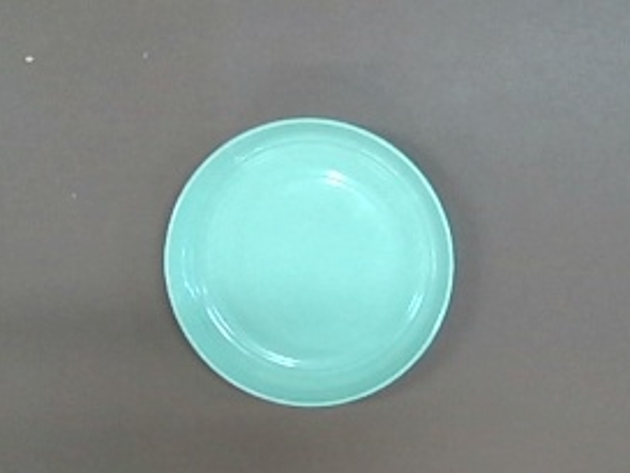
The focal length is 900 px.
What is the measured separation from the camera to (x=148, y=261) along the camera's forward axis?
2.133 feet

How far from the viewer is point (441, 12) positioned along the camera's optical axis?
0.619m

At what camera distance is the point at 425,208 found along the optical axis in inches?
24.14

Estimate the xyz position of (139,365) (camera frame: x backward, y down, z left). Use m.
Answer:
(-0.657, 0.096, 0.128)

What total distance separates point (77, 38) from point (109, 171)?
9.3cm

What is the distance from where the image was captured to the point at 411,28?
0.621 m

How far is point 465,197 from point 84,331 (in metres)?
0.292

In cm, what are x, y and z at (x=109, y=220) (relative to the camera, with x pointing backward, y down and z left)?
(-65.0, -1.0, 14.6)

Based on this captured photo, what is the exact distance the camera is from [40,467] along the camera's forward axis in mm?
671

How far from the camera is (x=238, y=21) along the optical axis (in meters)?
0.632

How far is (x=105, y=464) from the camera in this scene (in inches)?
26.23

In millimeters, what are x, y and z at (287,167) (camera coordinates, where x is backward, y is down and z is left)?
(-632, -47, 19)

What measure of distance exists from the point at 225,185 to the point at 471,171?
0.563 ft

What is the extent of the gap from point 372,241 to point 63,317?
0.763ft

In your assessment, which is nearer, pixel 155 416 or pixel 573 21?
pixel 573 21

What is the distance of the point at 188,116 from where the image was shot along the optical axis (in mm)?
640

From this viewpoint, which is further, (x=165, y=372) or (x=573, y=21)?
(x=165, y=372)

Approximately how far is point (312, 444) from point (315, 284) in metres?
0.119

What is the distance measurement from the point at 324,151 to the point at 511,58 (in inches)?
5.57

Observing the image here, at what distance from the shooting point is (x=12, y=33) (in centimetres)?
64.7
